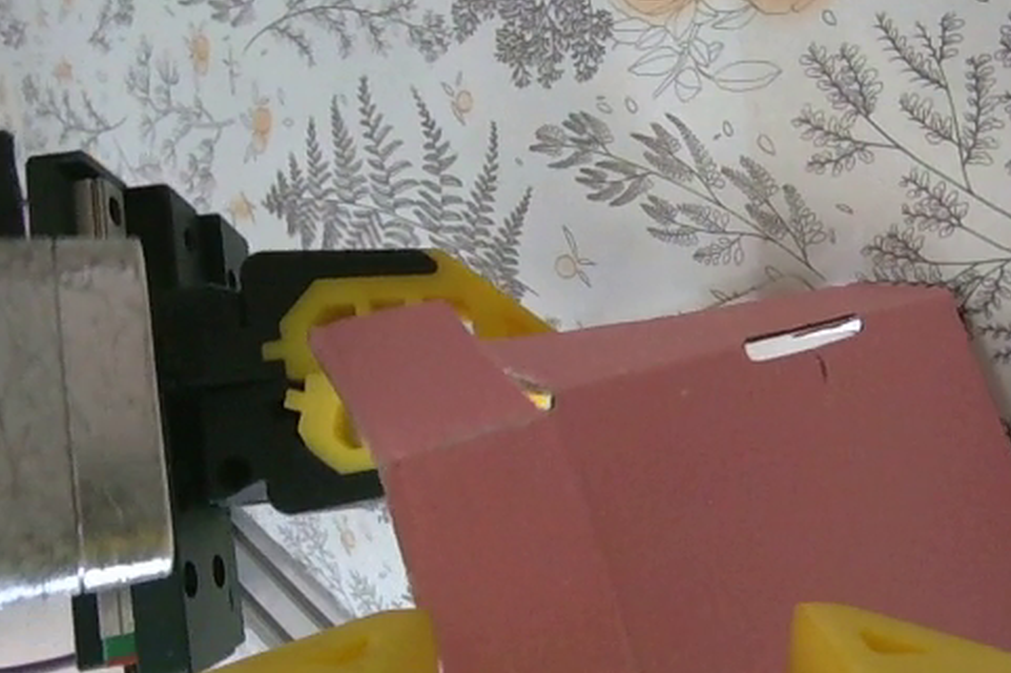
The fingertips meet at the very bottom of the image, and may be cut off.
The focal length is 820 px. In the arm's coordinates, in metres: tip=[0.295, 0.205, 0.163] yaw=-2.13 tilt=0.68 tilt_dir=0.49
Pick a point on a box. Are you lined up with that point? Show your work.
Box: pixel (715, 522)
Where the gripper would land, going straight down: (838, 475)
Offset right in the image ≈ -0.010 m
Offset up in the image ≈ -0.001 m
Image right, in the arm's axes = (cos(yaw), sin(yaw)) = (cos(-2.13), sin(-2.13)) = (-0.531, -0.848)
Image up, in the arm's axes = (-sin(yaw), cos(yaw)) = (0.848, -0.531)
Move = offset right × image right + offset up × image up = -0.010 × (-0.531, -0.848) + (-0.001) × (0.848, -0.531) = (0.004, 0.009) m
Goal = tip + move = (0.295, 0.205) + (0.004, 0.009) = (0.299, 0.214) m
Distance to move = √(0.004² + 0.009²) = 0.010 m
Lined up (within 0.02 m)? 0.010 < 0.02, so yes
